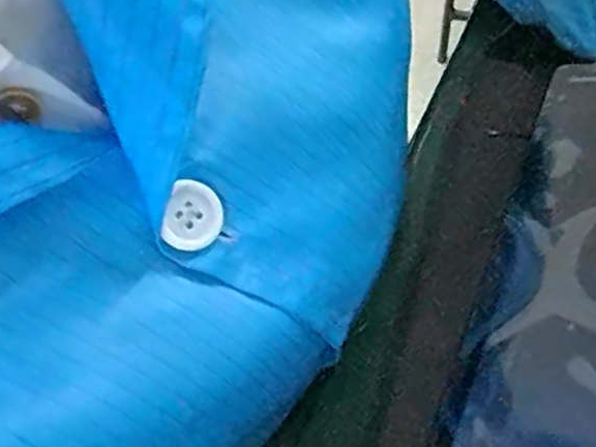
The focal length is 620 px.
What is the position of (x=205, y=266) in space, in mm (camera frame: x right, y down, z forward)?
(-25, 14, 187)

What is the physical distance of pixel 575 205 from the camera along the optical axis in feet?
0.829

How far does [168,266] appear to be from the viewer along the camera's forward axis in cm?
18.5

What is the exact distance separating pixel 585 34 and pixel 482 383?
18.1cm

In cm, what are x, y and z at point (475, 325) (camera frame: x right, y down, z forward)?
(7.3, 4.2, 24.2)

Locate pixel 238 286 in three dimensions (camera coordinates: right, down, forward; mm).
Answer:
(-16, 20, 191)

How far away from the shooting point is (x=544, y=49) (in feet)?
1.017

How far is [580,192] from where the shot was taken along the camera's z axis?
0.254 meters

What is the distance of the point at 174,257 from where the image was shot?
185 millimetres

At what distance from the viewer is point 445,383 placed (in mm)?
237

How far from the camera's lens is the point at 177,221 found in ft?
0.606

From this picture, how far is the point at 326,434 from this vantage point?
244 millimetres

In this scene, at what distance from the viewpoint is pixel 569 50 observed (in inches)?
11.97
